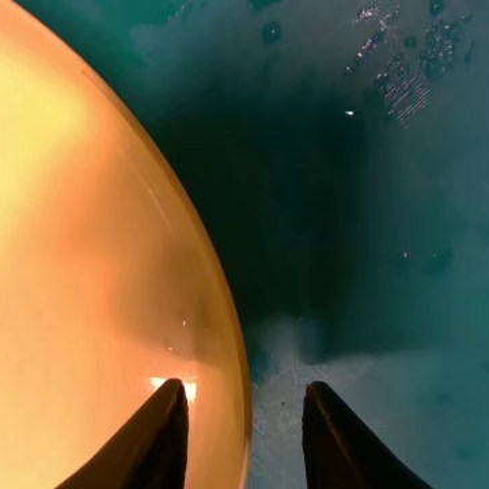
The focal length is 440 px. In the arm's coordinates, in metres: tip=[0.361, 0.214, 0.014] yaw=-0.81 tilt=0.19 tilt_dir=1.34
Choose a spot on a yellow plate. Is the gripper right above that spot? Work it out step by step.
Yellow plate: at (22, 294)
Going straight down, the gripper lands at: (248, 371)
Gap right in the image ≈ -0.056 m
Gap up in the image ≈ 0.018 m
Image right, in the arm's axes = (cos(yaw), sin(yaw)) = (cos(-0.81), sin(-0.81)) = (0.689, -0.724)
Image up, in the arm's axes = (-sin(yaw), cos(yaw)) = (0.724, 0.689)
Move = gap right × image right + gap up × image up = -0.056 × (0.689, -0.724) + 0.018 × (0.724, 0.689) = (-0.026, 0.053) m
New position = tip + move = (0.361, 0.214) + (-0.026, 0.053) = (0.335, 0.267) m
Distance to move = √((-0.026)² + 0.053²) = 0.059 m
Lined up (within 0.02 m)? 0.059 ≥ 0.02, so no
